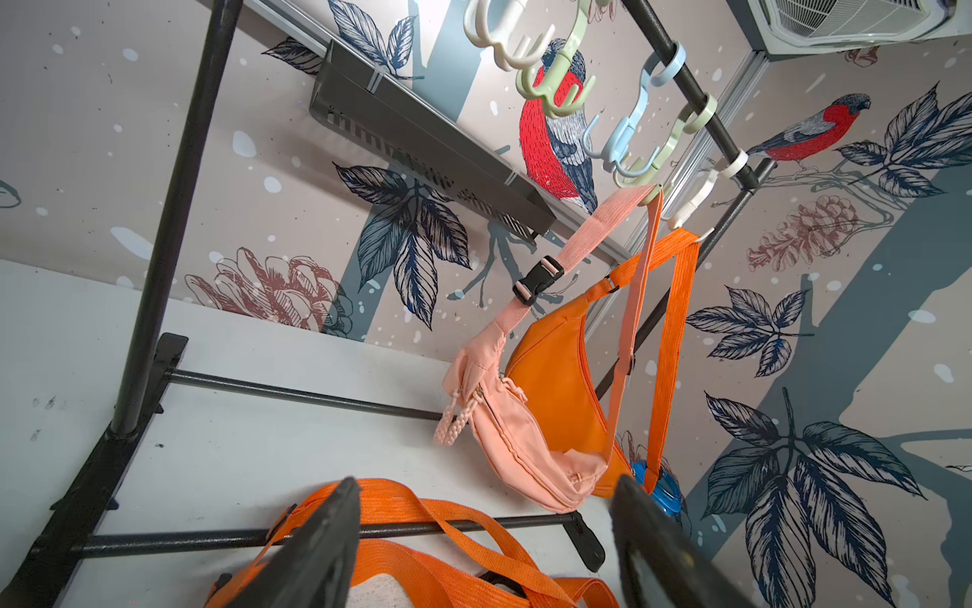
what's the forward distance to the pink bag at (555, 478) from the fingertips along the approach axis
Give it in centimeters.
In the pointing direction, the distance still to close between the jaws and the pink bag at (555, 478) is 23.7 cm.

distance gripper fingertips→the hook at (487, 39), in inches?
Distance from the claw tips to the hook at (487, 39) is estimated at 12.7 in.

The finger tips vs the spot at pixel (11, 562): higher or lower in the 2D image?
The finger tips are higher in the 2D image.

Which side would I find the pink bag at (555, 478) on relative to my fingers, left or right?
Relative to the gripper, the pink bag at (555, 478) is on the right.

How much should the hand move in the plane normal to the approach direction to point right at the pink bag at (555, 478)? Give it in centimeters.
The alignment correction needed for the pink bag at (555, 478) in the gripper's frame is 9.4 cm right and 31.2 cm down.

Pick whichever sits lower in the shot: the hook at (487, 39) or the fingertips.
In the shot, the fingertips appear lower than the hook at (487, 39).

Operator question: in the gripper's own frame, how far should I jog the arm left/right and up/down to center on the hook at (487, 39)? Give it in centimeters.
The in-plane displacement from the gripper axis to the hook at (487, 39) amounts to 0.4 cm right and 14.0 cm up.

